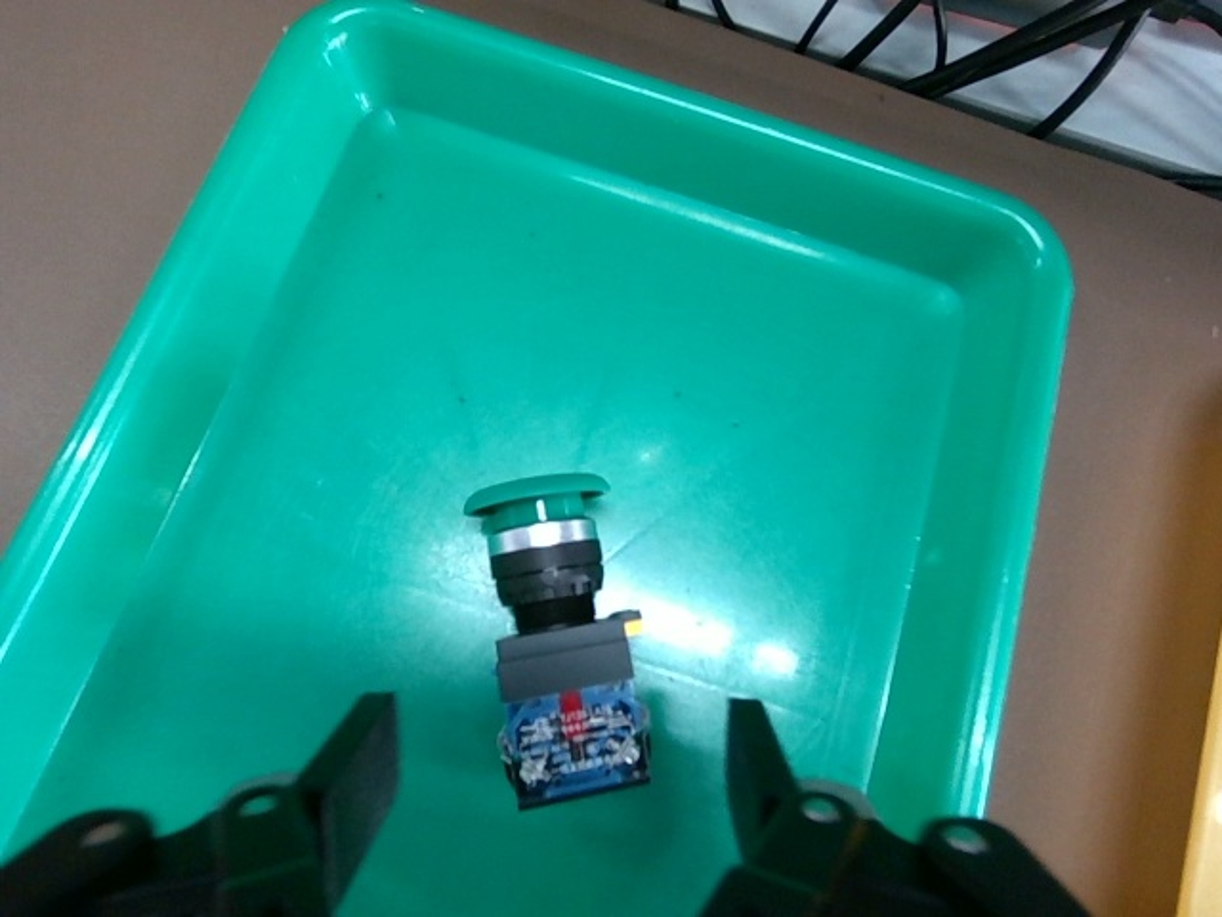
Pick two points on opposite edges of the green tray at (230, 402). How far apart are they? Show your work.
Real size: about 25.4 cm
Edge pixels: (87, 408), (1024, 570)
Apparent size = sqrt((1024 - 87)^2 + (570 - 408)^2) = 951 px
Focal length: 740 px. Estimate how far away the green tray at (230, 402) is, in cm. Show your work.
Depth = focal length * real size / apparent size = 740 * 25.4 / 951 = 19.8 cm
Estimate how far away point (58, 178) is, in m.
0.232
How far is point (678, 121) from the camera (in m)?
0.231
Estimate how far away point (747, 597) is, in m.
0.215
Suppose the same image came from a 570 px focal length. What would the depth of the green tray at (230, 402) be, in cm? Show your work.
Depth = focal length * real size / apparent size = 570 * 25.4 / 951 = 15.2 cm
